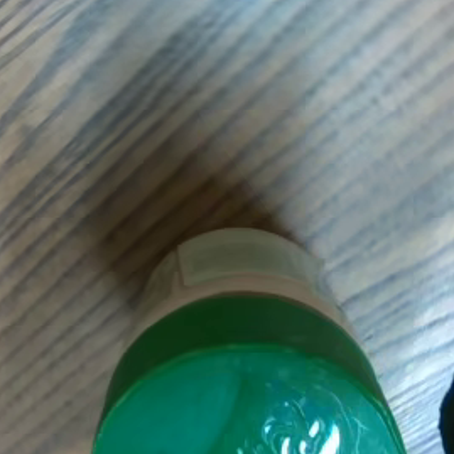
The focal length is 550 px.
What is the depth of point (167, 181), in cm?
18.4
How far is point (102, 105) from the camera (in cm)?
17.9
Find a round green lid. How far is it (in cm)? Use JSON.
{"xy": [248, 424], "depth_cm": 10.9}
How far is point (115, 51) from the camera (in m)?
0.175
